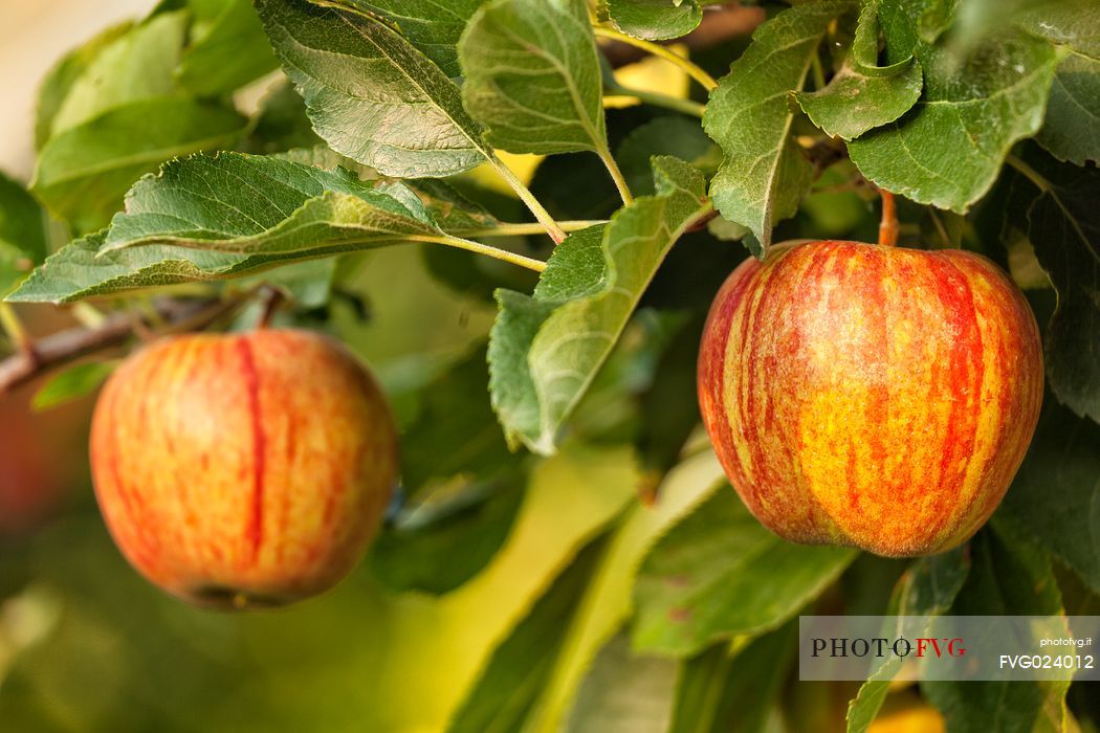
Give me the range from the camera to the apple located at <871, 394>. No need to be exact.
35 centimetres
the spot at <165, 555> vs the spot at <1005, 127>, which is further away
the spot at <165, 555>
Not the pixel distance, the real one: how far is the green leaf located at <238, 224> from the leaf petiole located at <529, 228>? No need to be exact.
6 centimetres
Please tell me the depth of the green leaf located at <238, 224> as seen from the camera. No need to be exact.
36 centimetres
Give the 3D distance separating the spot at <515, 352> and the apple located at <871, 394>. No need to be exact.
8 centimetres
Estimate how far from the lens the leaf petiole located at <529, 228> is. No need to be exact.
38 centimetres
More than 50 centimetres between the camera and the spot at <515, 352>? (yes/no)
no
